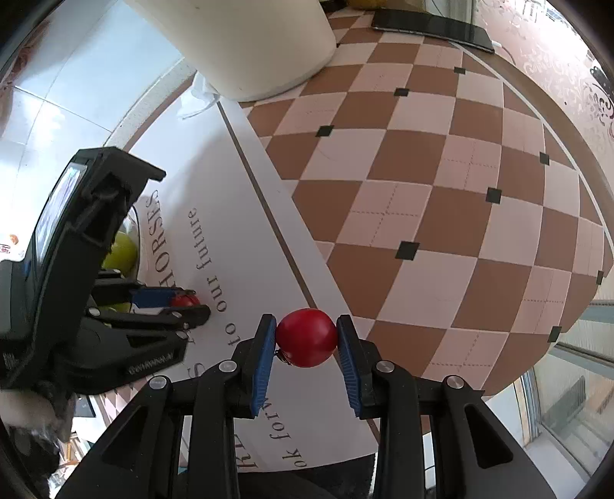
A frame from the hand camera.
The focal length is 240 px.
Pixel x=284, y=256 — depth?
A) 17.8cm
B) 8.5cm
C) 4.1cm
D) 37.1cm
A
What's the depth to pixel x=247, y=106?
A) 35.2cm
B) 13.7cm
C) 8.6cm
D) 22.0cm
D
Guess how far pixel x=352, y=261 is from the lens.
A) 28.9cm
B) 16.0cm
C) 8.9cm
B
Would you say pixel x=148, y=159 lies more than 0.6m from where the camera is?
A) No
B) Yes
A
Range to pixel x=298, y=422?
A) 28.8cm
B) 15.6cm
B
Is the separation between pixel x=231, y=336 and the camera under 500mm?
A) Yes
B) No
A
